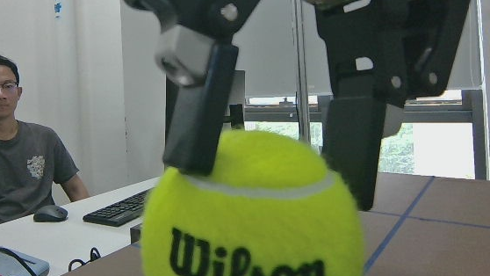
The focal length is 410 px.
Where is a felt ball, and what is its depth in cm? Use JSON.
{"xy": [268, 224], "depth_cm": 10.5}
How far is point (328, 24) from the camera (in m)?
0.161
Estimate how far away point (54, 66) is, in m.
2.567
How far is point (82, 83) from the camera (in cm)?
251.1
